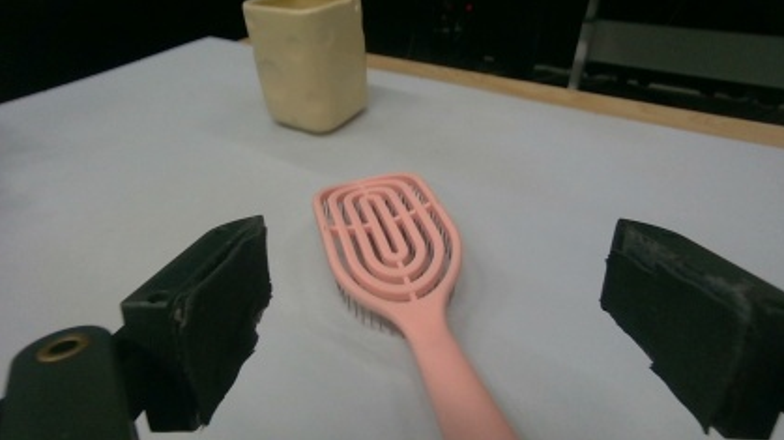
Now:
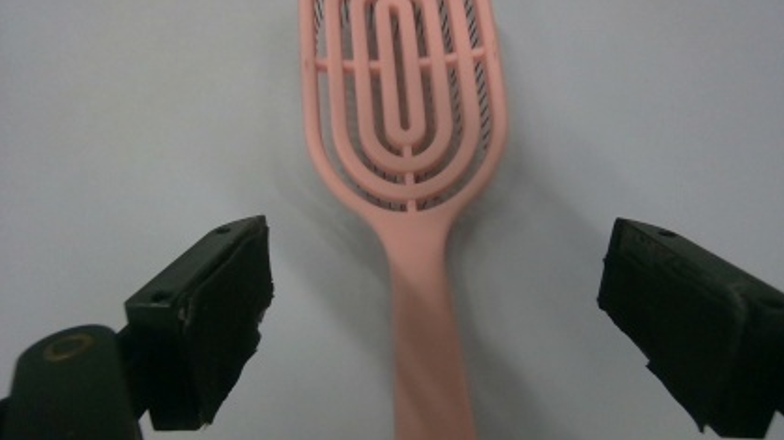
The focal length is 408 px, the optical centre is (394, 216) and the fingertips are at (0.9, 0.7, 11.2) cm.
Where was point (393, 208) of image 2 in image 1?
[400, 300]
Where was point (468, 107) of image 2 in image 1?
[431, 232]
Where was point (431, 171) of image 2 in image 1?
[419, 274]
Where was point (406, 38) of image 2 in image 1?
[382, 210]
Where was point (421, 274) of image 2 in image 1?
[434, 338]
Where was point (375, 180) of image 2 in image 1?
[383, 285]
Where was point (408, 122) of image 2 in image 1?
[396, 248]
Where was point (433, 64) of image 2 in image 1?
[402, 217]
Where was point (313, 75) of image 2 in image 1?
[329, 234]
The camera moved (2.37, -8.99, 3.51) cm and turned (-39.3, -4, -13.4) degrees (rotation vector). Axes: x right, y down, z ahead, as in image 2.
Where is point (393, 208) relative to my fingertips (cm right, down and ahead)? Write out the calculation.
Match in image 1: (400, 300)
Lens distortion: small
Corrected for the turn = (400, 300) rotated by (39.3, 4, 13.4) degrees = (446, 8)
Shift in y = 8 − 208 = -200 px
Pixels from centre = 8 − 216 = -208 px
Depth = (focal length × move down − pixels from centre × move ahead) ÷ shift = (408 × (-8.99) − (-208) × 3.51) ÷ (-200) = (-3667.92 − (-730.08)) ÷ (-200) = -2937.84 ÷ (-200) = 14.7 cm
Right of the camera = (x − centre x) × depth ÷ focal length = (393 − 394) × 14.7 ÷ 408 = 0.0 cm
Down from the camera = (y − centre y) × depth ÷ focal length = (208 − 216) × 14.7 ÷ 408 = -0.3 cm
From the fingertips = (right, down, depth) − fingertips = (0.0, -0.3, 14.7) − (0.9, 0.7, 11.2) = (-0.9, -1.0, 3.5) cm
Between the fingers? no
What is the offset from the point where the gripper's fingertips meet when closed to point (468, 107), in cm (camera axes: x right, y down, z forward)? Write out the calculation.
Match in image 1: (431, 232)
Lens distortion: small
Corrected for the turn = (431, 232) rotated by (39.3, 4, 13.4) degrees = (507, -74)
Shift in y = -74 − 107 = -181 px
Pixels from centre = -74 − 216 = -290 px
Depth = (focal length × move down − pixels from centre × move ahead) ÷ shift = (408 × (-8.99) − (-290) × 3.51) ÷ (-181) = (-3667.92 − (-1017.9)) ÷ (-181) = -2650.02 ÷ (-181) = 14.6 cm
Right of the camera = (x − centre x) × depth ÷ focal length = (468 − 394) × 14.6 ÷ 408 = 2.6 cm
Down from the camera = (y − centre y) × depth ÷ focal length = (107 − 216) × 14.6 ÷ 408 = -3.9 cm
From the fingertips = (right, down, depth) − fingertips = (2.6, -3.9, 14.6) − (0.9, 0.7, 11.2) = (1.7, -4.6, 3.4) cm
Between the fingers? no
